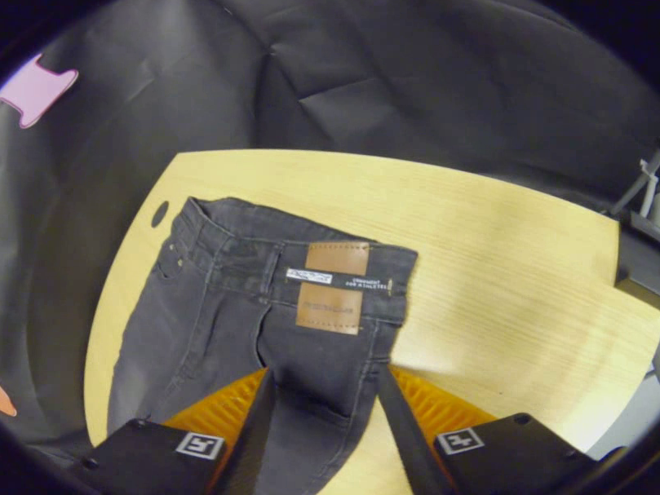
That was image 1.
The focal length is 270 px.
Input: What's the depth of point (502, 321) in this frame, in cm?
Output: about 12.4 centimetres
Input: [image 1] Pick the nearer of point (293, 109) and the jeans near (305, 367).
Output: the jeans near (305, 367)
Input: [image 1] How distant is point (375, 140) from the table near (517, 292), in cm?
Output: about 79.7 centimetres
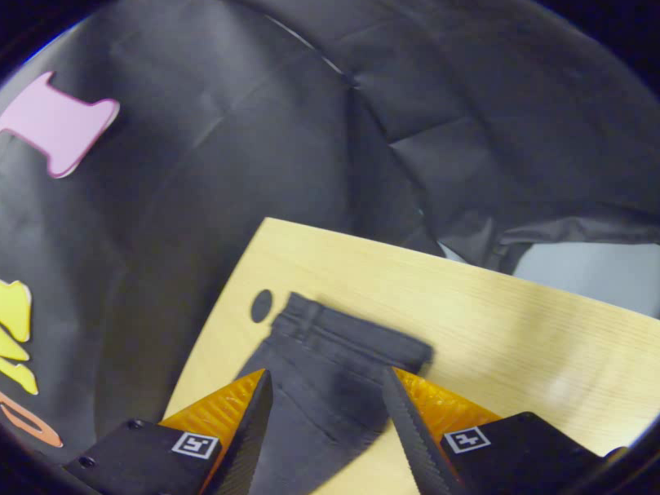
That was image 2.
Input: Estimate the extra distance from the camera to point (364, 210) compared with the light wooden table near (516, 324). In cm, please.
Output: about 51.4 centimetres
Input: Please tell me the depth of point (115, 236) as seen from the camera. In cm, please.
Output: about 33.0 centimetres
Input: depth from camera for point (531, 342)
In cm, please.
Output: about 12.5 centimetres
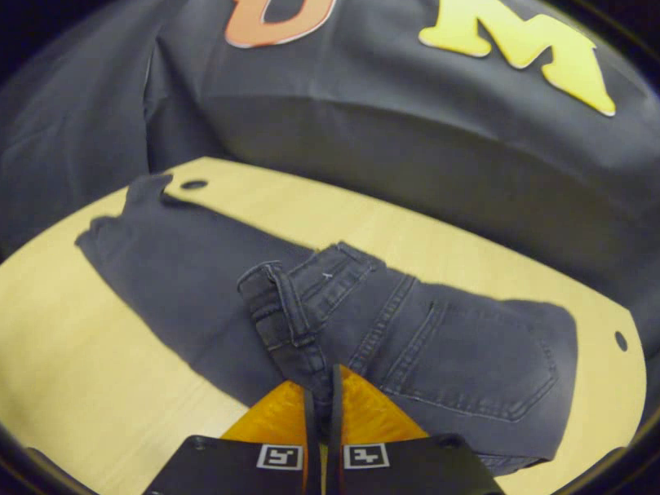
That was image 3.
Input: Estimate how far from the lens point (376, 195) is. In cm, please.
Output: about 46.9 centimetres
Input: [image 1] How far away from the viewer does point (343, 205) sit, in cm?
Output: about 20.5 centimetres
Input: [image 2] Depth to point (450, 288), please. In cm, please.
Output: about 18.9 centimetres
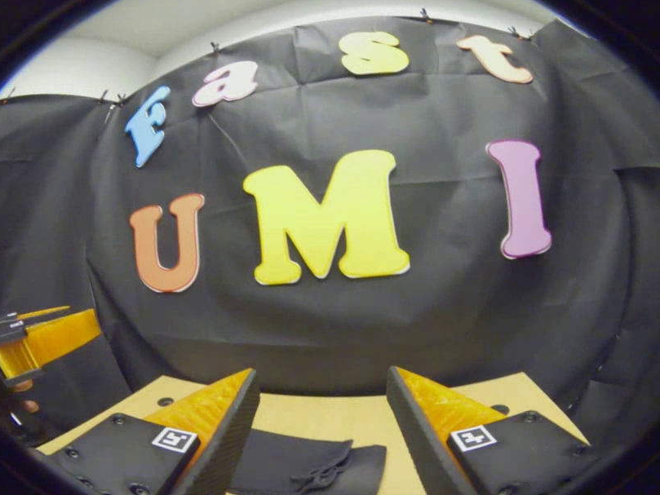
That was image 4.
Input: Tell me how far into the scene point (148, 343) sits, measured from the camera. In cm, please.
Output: about 76.1 centimetres
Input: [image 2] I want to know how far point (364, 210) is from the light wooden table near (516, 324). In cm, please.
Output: about 54.0 centimetres
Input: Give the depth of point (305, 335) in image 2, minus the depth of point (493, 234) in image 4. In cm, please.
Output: -30.8 centimetres
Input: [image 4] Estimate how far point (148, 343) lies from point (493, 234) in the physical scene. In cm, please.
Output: about 118.3 centimetres
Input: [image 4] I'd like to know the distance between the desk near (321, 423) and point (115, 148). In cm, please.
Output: about 148.9 centimetres
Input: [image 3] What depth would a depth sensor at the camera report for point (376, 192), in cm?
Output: about 46.6 centimetres
